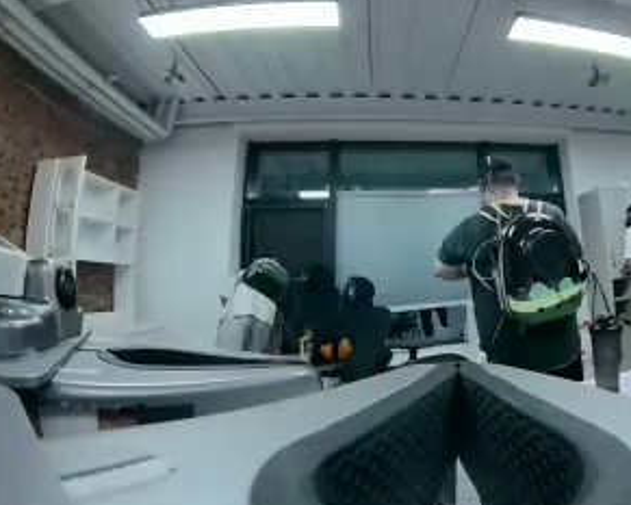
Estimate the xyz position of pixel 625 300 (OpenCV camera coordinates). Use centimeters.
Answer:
(258.7, 54.5, 201.2)

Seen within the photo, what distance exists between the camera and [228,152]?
3365mm

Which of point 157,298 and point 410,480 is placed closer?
point 410,480

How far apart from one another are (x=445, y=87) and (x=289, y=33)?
1475 millimetres

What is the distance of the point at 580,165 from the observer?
251.7 centimetres

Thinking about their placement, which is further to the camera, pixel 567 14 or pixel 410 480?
pixel 567 14

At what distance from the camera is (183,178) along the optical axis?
342.9cm

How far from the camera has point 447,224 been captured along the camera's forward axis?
321.5cm

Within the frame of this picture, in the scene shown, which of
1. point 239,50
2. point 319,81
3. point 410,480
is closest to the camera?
point 410,480

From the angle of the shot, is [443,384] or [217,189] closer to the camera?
[443,384]

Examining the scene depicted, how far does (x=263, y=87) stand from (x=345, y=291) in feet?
6.823

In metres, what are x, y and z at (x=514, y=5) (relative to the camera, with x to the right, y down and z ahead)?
(1.146, -1.613, 1.476)

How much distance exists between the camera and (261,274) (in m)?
2.874

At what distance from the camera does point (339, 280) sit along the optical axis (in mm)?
3415

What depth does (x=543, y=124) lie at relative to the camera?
2612 millimetres

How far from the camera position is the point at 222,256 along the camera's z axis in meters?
3.303

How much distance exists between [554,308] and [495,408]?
3.775ft

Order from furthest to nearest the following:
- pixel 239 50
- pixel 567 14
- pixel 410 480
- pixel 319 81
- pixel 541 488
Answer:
pixel 319 81 → pixel 239 50 → pixel 567 14 → pixel 410 480 → pixel 541 488

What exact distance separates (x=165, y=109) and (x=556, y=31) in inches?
135.06

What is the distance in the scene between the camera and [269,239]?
3538mm

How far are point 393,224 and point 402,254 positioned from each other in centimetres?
32.5

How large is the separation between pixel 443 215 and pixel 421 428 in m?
3.405

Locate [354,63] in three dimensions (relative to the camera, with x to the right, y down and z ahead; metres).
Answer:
(0.225, -1.532, 2.478)
